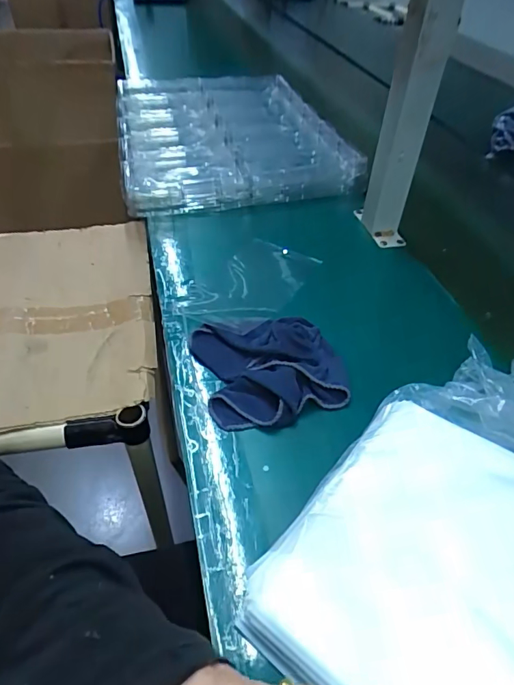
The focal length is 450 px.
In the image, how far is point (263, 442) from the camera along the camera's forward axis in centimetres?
41.0

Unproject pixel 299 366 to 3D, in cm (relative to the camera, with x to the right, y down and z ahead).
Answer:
(4.1, 2.3, 44.0)

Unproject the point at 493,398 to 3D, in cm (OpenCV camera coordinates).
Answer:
(20.3, 4.8, 39.0)

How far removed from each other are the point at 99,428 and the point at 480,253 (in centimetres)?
59.2

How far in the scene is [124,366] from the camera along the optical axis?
1.678 ft

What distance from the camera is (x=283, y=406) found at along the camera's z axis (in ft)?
1.356

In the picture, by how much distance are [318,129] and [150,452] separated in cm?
65.9

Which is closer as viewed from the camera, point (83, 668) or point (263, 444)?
point (83, 668)

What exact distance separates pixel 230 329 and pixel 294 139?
19.35 inches

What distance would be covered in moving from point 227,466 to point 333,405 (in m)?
0.116

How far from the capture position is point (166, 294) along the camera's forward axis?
54.3 centimetres

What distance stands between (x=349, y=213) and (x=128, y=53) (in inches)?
37.58

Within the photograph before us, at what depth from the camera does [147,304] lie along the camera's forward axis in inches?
23.69

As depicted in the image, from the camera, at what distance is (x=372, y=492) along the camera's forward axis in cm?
32.2

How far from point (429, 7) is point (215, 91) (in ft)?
2.127

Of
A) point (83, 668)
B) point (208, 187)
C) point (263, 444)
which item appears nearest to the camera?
point (83, 668)

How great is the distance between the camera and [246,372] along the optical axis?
0.443m

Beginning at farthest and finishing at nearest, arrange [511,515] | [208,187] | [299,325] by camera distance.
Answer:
[208,187], [299,325], [511,515]

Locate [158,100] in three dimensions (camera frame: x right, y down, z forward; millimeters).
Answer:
(-197, -485, 913)

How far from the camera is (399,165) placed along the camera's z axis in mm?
569

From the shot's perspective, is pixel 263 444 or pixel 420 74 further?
pixel 420 74

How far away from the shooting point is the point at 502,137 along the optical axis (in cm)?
86.5

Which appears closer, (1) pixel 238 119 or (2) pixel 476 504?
(2) pixel 476 504
